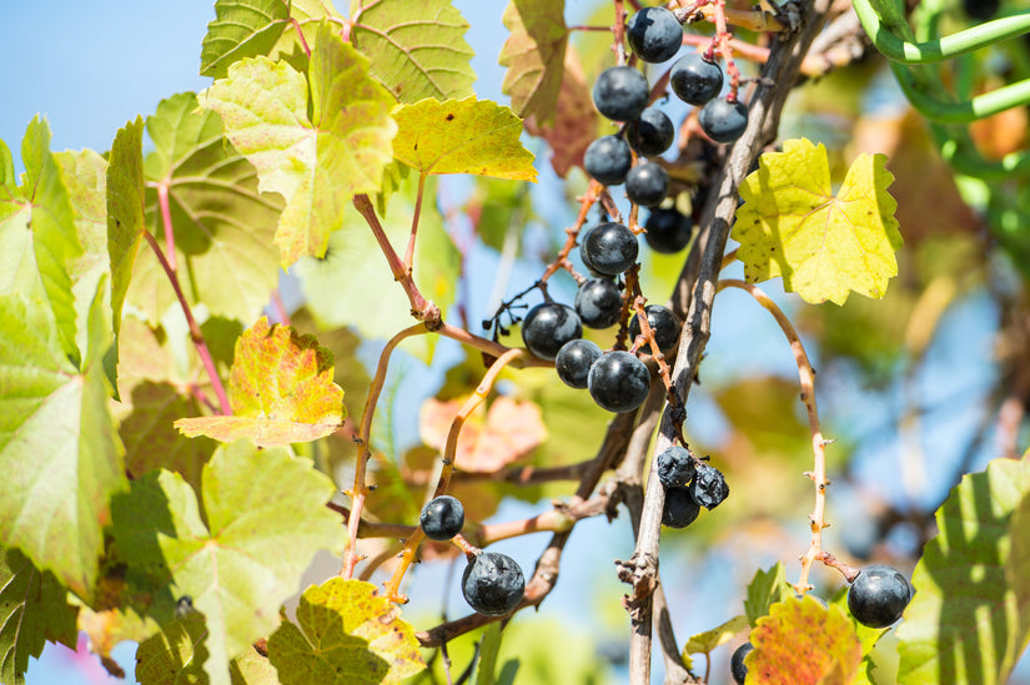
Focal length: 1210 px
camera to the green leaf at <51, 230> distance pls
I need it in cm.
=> 30.1 centimeters from the camera.
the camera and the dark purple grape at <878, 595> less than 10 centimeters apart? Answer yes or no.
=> no
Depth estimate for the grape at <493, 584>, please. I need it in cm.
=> Around 29.7 centimeters.
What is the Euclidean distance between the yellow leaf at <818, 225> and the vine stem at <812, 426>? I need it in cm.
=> About 5.7 centimeters, straight-line.
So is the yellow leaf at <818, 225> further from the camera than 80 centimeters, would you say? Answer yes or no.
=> no
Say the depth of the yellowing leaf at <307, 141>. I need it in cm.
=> The camera is 30.7 centimeters from the yellowing leaf at <307, 141>.
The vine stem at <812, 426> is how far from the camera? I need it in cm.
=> It's about 31.3 centimeters away.
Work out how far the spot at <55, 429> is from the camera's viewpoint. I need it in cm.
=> 28.0 centimeters from the camera.
